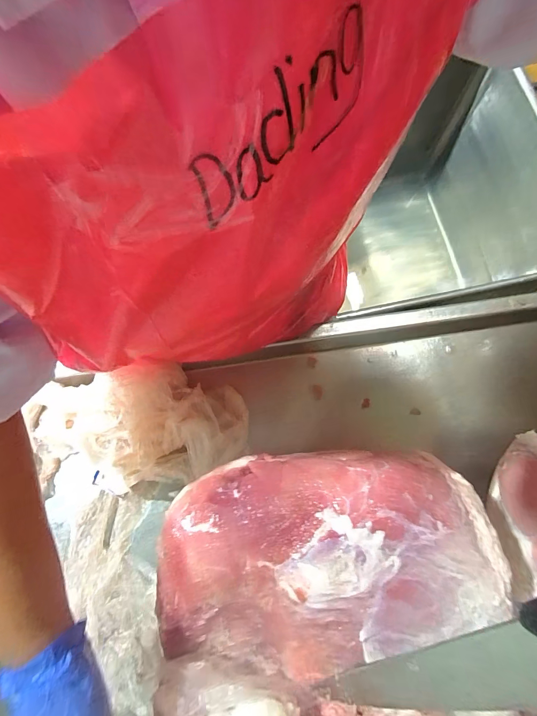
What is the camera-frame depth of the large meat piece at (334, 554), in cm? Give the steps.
Opposite edges: (156, 577), (505, 559)
Real size across the view: about 30.4 cm
Apparent size = sqrt((505 - 156)^2 + (577 - 559)^2) = 349 px
Focal length: about 340 px
Distance = focal length * real size / apparent size = 340 * 30.4 / 349 = 29.6 cm
